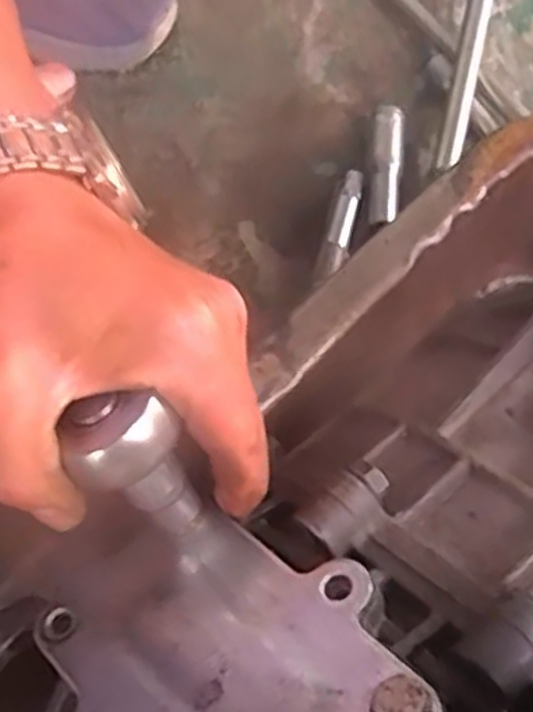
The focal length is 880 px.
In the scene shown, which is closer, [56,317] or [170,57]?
[56,317]

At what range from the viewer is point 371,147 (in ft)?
1.768

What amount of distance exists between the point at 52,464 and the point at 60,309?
0.143 feet

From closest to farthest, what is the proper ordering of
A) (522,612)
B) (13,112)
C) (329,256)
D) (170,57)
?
(522,612), (13,112), (329,256), (170,57)

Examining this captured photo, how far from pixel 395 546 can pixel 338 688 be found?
55 mm

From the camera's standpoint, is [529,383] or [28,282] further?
[529,383]

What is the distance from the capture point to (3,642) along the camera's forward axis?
31.6 centimetres

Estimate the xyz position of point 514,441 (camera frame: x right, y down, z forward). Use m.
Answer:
(0.085, 0.030, 0.306)

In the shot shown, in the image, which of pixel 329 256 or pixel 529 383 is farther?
pixel 329 256

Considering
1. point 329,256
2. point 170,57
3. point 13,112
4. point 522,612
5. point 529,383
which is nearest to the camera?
point 522,612

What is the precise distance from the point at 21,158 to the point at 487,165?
231 millimetres

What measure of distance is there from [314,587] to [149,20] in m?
0.416

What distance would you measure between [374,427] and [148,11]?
0.349 meters

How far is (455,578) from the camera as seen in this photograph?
26.6 cm

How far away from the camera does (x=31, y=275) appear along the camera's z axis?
253 mm

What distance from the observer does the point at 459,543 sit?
0.283 meters

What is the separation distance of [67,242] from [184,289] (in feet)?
0.122

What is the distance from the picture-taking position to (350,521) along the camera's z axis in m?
0.280

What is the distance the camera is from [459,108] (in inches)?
21.54

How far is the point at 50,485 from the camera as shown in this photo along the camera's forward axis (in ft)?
0.805

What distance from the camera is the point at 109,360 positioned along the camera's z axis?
0.814ft

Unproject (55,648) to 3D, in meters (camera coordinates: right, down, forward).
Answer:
(-0.069, 0.095, 0.276)

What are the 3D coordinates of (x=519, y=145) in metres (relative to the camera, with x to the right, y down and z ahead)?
(0.115, -0.095, 0.423)
